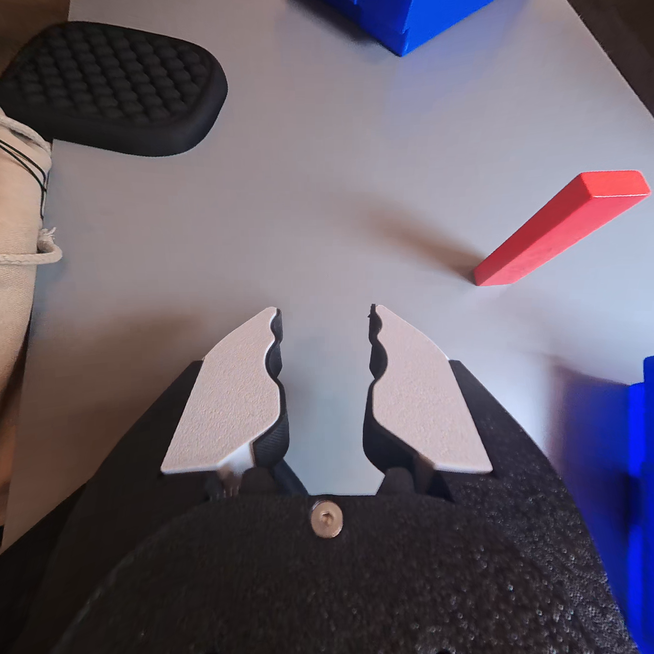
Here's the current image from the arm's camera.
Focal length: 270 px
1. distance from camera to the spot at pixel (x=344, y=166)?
Somewhere near 238 mm.
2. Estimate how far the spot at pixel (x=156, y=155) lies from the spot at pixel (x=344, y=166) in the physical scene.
Estimated: 159 mm.
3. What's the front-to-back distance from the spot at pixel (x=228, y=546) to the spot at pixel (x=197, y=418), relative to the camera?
Just about 27 mm.
